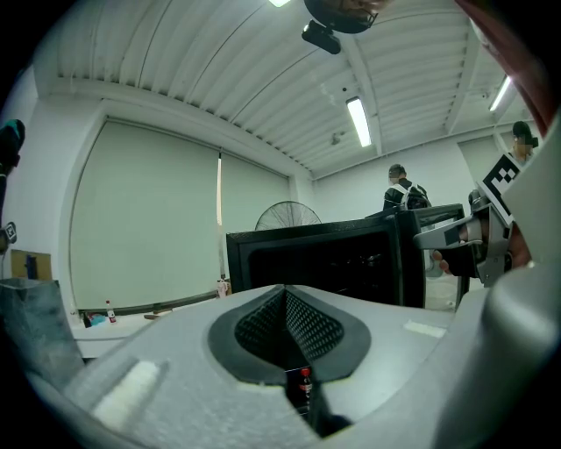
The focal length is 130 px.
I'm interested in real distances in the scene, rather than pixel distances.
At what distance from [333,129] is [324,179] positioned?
1.45 meters

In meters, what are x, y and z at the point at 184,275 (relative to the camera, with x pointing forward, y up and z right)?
(1.229, -0.605, -1.068)

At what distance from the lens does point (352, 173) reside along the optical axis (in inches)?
111.98

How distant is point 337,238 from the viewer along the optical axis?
0.24m

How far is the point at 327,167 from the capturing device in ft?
10.30

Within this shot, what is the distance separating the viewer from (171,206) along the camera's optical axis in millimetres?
1232

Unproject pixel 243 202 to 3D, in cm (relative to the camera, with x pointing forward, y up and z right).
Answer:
(198.7, 30.3, -57.1)

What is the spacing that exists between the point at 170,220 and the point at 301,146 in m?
2.52

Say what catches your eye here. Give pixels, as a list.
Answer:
- fridge (333, 255)
- standing fan (289, 211)

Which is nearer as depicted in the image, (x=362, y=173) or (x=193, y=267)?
(x=193, y=267)

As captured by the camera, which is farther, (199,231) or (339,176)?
(339,176)

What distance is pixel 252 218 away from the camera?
206.4 centimetres

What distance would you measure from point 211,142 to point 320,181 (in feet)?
8.88

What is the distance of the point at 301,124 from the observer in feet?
6.07

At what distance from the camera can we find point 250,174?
218.1 cm

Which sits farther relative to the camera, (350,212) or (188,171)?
(350,212)

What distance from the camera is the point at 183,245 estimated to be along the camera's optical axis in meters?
1.28

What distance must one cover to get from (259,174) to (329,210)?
1931 mm
